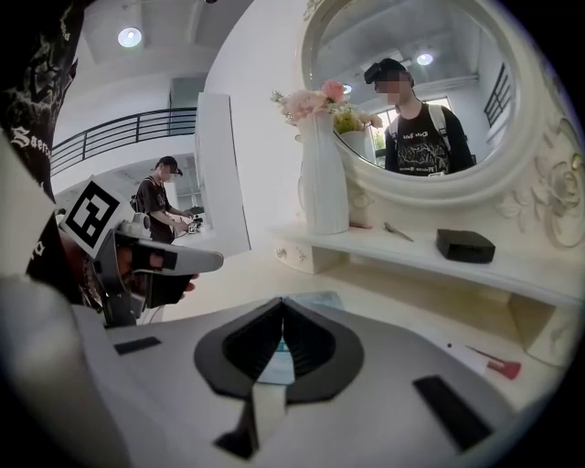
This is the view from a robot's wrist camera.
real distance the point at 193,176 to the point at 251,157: 2781mm
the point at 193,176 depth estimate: 2557mm
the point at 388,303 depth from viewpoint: 174mm
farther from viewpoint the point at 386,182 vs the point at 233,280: the point at 233,280
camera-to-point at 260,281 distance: 300mm
